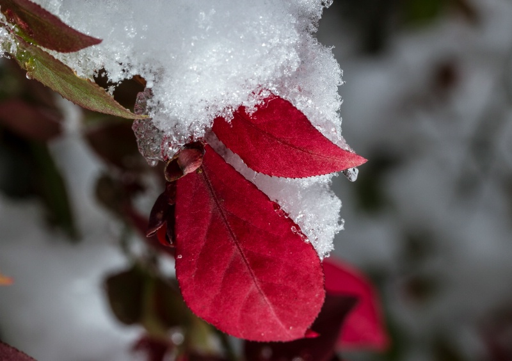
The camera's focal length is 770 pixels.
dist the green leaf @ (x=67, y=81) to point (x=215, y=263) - 2 inches
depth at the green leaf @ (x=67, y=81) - 6 inches
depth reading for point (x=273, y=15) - 7 inches
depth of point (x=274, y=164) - 7 inches
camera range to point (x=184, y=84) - 7 inches
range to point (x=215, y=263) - 7 inches
